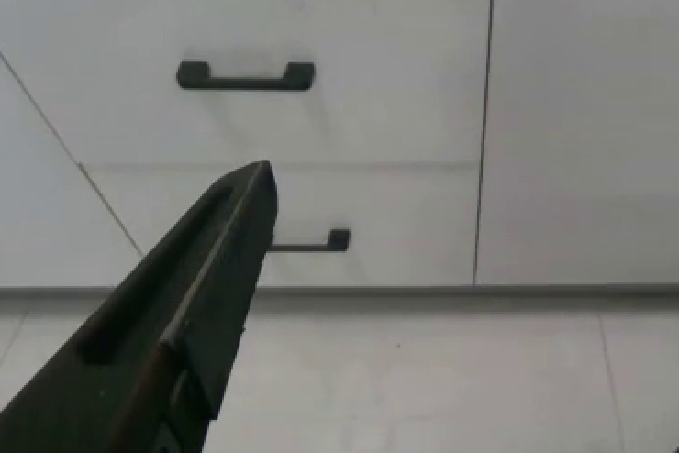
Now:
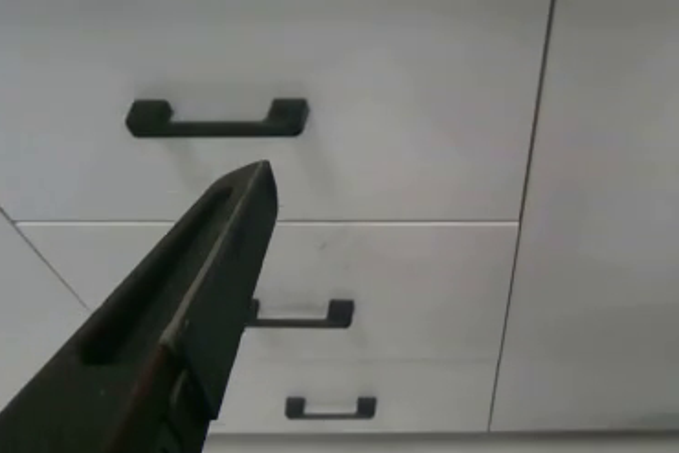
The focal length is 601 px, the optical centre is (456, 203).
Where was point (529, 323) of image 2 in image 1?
[513, 103]
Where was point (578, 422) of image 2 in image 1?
[572, 273]
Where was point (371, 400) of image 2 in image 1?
[344, 233]
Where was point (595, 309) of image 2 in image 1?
[586, 79]
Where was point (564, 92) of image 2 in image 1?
out of view
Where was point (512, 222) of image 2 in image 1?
out of view
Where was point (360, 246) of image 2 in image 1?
out of view
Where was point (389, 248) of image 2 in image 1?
out of view
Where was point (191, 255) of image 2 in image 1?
on the gripper
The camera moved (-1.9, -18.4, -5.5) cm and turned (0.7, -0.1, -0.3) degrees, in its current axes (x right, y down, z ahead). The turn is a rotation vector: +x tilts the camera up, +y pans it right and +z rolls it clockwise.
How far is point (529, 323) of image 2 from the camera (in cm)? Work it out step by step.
Match in image 1: (513, 103)
Lens distortion: small
Corrected for the turn = (513, 103) rotated by (-0.7, 0.1, 0.3) degrees = (514, 111)
Parallax in y = 111 - 323 = -212 px
Pixels from centre = 111 - 203 = -92 px
Depth = (focal length * move down - pixels from centre * move ahead) / parallax = (601 * (-18.4) - (-92) * (-5.5)) / (-212) = (-11058.4 - 506) / (-212) = -11564.4 / (-212) = 54.5 cm
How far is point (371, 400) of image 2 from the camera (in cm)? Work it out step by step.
Match in image 1: (344, 233)
Lens distortion: small
Corrected for the turn = (344, 233) rotated by (-0.7, 0.1, 0.3) degrees = (345, 240)
Parallax in y = 240 - 400 = -160 px
Pixels from centre = 240 - 203 = 37 px
Depth = (focal length * move down - pixels from centre * move ahead) / parallax = (601 * (-18.4) - 37 * (-5.5)) / (-160) = (-11058.4 - (-203.5)) / (-160) = -10854.9 / (-160) = 67.8 cm
